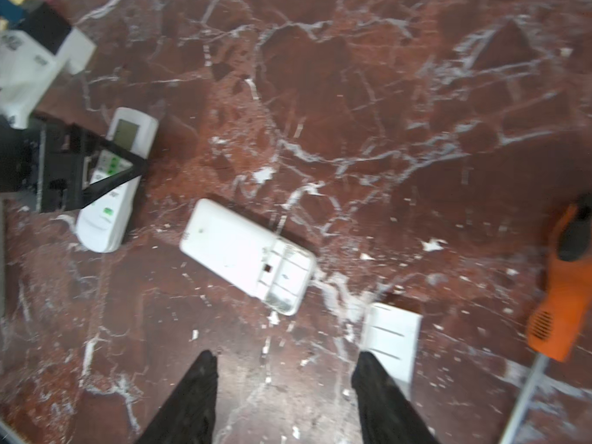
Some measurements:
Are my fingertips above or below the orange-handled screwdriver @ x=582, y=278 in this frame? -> below
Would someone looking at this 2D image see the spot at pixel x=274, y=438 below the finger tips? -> yes
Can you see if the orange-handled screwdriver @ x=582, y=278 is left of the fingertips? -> no
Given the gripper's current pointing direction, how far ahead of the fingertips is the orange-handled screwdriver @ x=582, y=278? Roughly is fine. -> about 3 in
